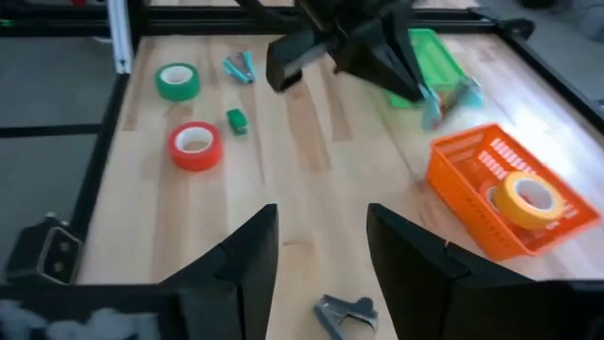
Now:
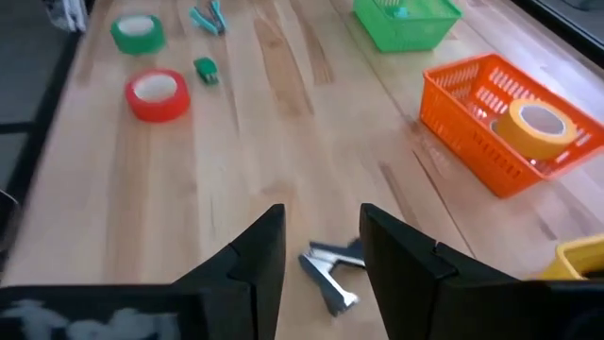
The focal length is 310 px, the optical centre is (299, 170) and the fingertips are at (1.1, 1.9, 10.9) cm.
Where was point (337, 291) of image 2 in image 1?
out of view
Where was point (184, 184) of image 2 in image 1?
[217, 235]
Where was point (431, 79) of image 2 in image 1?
[437, 148]
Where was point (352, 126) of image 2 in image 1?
[366, 183]
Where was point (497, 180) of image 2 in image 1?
[489, 243]
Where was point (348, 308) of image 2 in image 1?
out of view
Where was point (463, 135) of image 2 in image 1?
[461, 199]
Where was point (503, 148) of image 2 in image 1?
[493, 217]
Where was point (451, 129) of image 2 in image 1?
[451, 193]
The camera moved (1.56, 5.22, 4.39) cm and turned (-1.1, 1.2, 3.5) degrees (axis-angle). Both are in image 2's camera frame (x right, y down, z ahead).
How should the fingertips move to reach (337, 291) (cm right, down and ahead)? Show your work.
In image 1: out of view, so can't triangulate
Estimated depth ~ 21.2 cm
Right of the camera ~ 2.7 cm
Down from the camera ~ 8.4 cm
From the fingertips = (right, down, depth) - fingertips = (2.7, 8.4, 21.2) - (1.1, 1.9, 10.9) = (1.6, 6.5, 10.3) cm
Between the fingers? no
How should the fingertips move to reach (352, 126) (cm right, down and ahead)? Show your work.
In image 1: (366, 183)
Lens distortion: small
With the camera's turn undone = (366, 183) rotated by (1.1, -1.2, -3.5) degrees = (360, 173)
Shift in y = 173 - 126 = 47 px
Pixels from centre = 173 - 170 = 3 px
Depth = (focal length * move down - pixels from centre * move ahead) / shift = (310 * 5.22 - 3 * 4.39) / 47 = (1618.2 - 13.17) / 47 = 1605.03 / 47 = 34.1 cm
Right of the camera = (x - centre x) * depth / focal length = (352 - 299) * 34.1 / 310 = 5.8 cm
Down from the camera = (y - centre y) * depth / focal length = (126 - 170) * 34.1 / 310 = -4.8 cm
From the fingertips = (right, down, depth) - fingertips = (5.8, -4.8, 34.1) - (1.1, 1.9, 10.9) = (4.7, -6.7, 23.2) cm
Between the fingers? no
